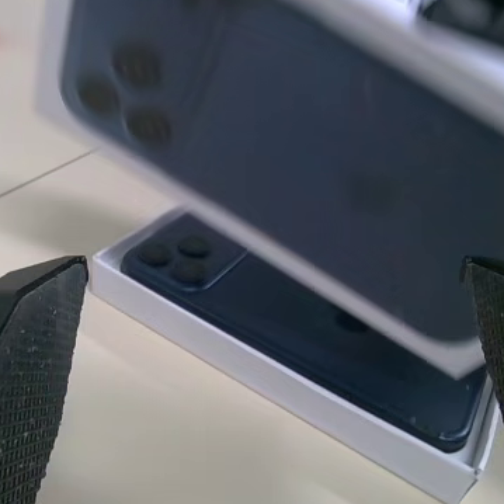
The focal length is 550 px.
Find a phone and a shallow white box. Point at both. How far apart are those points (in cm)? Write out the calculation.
Phone: at (201, 271), depth ≈ 22.6 cm
Shallow white box: at (435, 472), depth ≈ 18.0 cm
Gap across the image ≈ 10.1 cm
Depth gap = 22.6 − 18.0 = 4.6 cm
Straight-line distance = √(gap across the image² + depth gap²) = √(10.1² + 4.6²) = 11.1 cm
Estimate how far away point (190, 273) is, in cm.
22.4
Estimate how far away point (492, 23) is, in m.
0.120
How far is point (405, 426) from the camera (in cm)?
18.2
